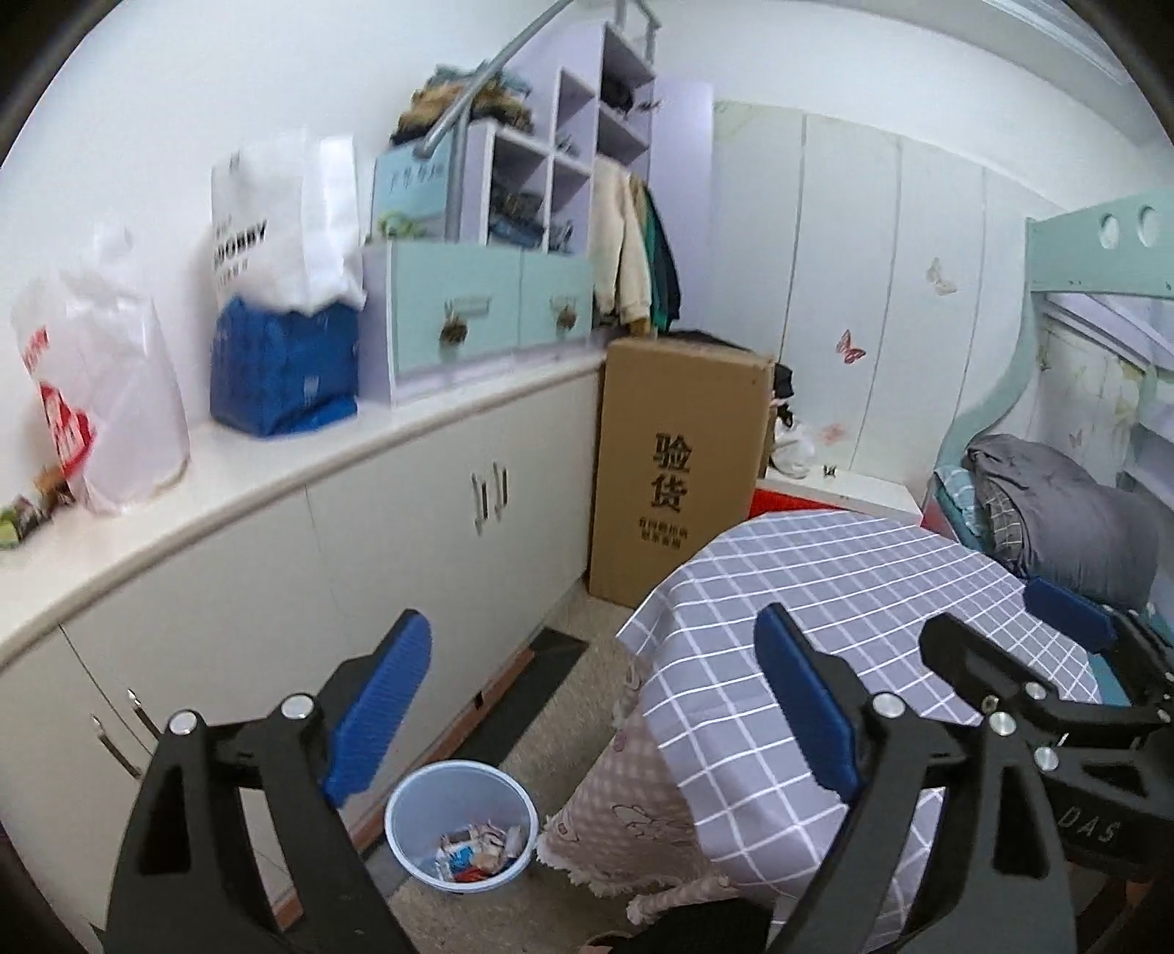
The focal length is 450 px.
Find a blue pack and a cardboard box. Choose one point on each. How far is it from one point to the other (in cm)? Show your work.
Blue pack: at (283, 372), depth ≈ 55.2 cm
Cardboard box: at (682, 425), depth ≈ 117.1 cm
Offset across the image ≈ 70.9 cm
Depth offset = 117.1 - 55.2 = 61.9 cm
Total distance = √(offset across the image² + depth offset²) = √(70.9² + 61.9²) = 94.1 cm
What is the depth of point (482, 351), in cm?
90.5
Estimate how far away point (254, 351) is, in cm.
52.2
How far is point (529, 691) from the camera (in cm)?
111.9
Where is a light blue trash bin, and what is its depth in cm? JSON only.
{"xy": [438, 800], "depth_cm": 64.8}
